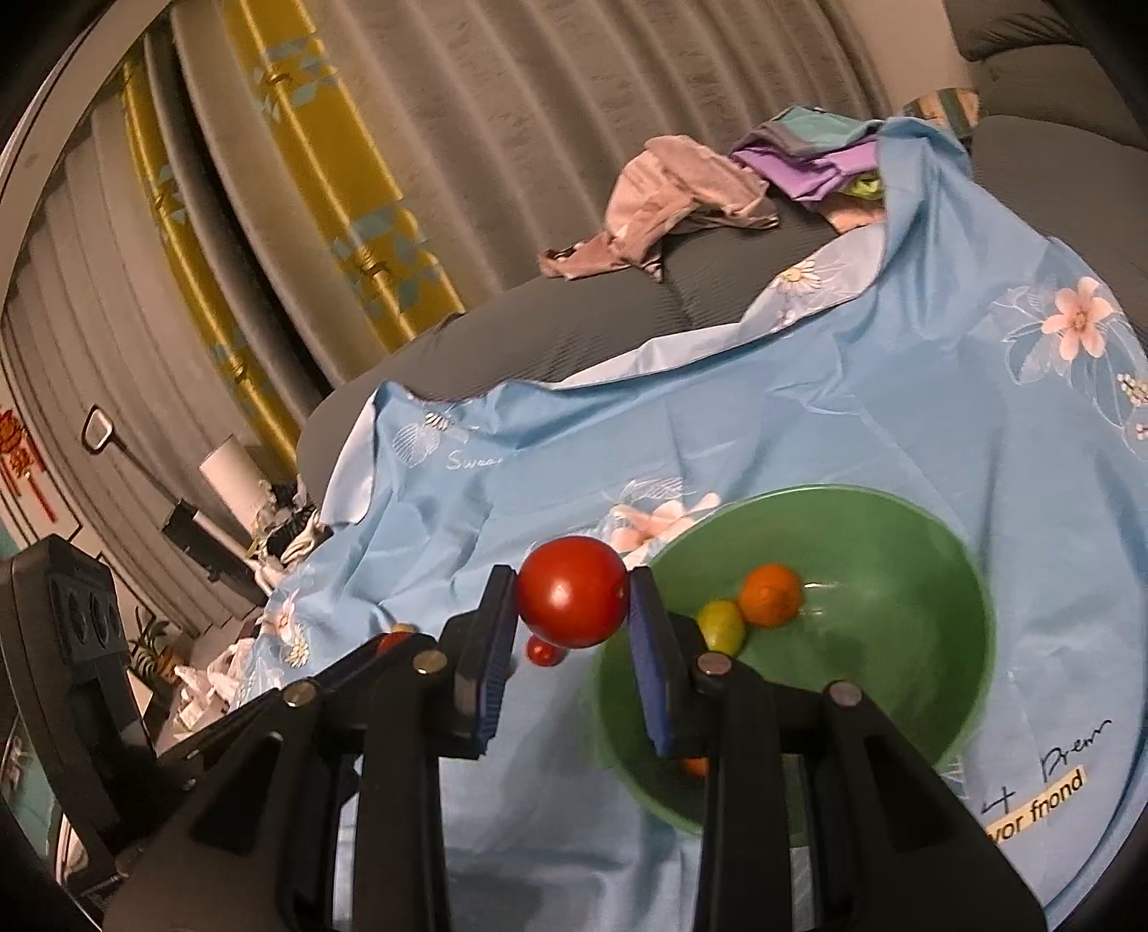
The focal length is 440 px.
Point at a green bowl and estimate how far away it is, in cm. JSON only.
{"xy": [895, 616], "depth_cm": 20.7}
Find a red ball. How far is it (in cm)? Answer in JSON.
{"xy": [575, 581], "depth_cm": 10.7}
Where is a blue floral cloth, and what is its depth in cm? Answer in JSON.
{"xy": [882, 389], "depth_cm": 39.2}
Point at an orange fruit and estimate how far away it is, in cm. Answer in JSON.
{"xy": [771, 596], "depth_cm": 24.7}
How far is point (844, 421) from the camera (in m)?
0.383
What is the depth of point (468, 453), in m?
0.677
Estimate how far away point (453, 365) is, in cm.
65.7
